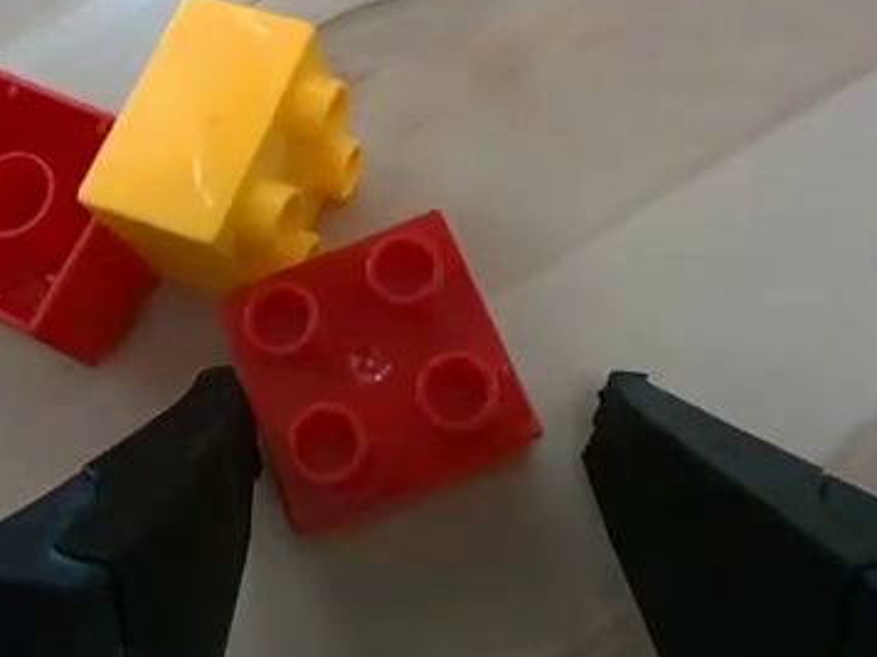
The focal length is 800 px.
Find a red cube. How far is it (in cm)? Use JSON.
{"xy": [380, 380], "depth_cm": 9.4}
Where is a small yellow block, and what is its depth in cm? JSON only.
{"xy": [227, 158], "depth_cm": 9.1}
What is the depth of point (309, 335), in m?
0.094
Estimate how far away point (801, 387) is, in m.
0.105
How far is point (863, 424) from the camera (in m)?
0.103
